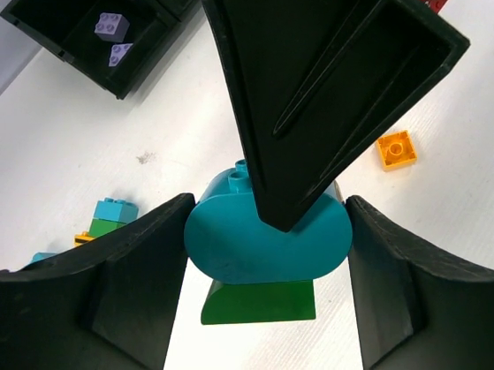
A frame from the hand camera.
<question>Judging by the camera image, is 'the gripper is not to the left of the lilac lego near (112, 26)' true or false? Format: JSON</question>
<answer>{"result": "true"}</answer>
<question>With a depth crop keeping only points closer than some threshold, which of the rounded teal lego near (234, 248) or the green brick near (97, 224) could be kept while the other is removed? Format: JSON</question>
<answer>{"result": "the rounded teal lego"}</answer>
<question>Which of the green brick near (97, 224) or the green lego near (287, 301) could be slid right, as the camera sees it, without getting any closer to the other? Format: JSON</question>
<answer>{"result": "the green lego"}</answer>
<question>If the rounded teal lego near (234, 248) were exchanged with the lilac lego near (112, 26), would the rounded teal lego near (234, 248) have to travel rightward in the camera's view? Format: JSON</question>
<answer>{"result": "no"}</answer>
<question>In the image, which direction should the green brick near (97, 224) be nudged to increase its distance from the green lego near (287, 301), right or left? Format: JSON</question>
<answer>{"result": "left"}</answer>
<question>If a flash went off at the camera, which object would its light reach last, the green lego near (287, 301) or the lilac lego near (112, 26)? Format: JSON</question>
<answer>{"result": "the lilac lego"}</answer>
